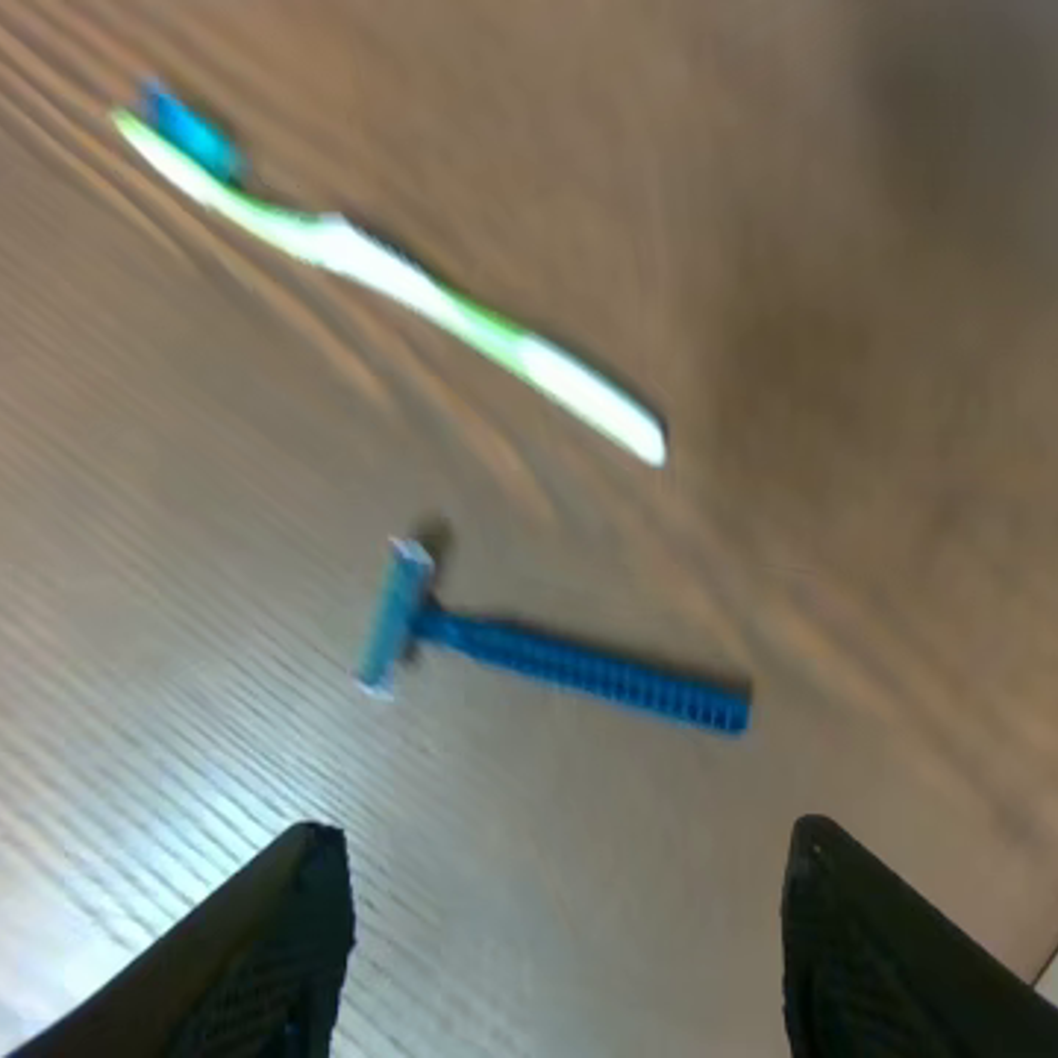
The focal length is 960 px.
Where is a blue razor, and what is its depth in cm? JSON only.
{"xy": [551, 659], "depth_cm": 28.8}
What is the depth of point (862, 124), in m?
0.29
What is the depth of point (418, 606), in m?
0.29
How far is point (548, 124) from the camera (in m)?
0.29
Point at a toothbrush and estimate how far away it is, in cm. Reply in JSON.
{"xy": [171, 136], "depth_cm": 28.9}
